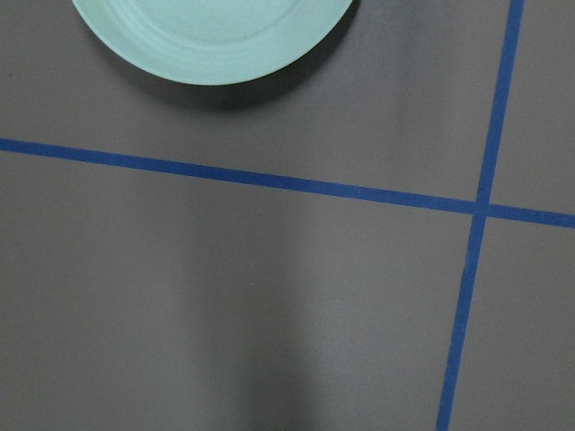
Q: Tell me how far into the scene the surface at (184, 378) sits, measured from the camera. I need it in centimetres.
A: The surface at (184, 378) sits 34.9cm from the camera.
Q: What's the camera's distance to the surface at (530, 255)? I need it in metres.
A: Relative to the camera, the surface at (530, 255) sits at a depth of 0.318m.
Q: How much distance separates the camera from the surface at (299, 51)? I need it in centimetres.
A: From the lens, the surface at (299, 51) is about 29.2cm away.
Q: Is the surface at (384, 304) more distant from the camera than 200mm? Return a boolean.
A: true
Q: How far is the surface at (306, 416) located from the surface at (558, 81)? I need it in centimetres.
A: Straight-line distance, the surface at (306, 416) to the surface at (558, 81): 32.6cm.
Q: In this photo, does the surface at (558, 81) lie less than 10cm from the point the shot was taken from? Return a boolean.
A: false
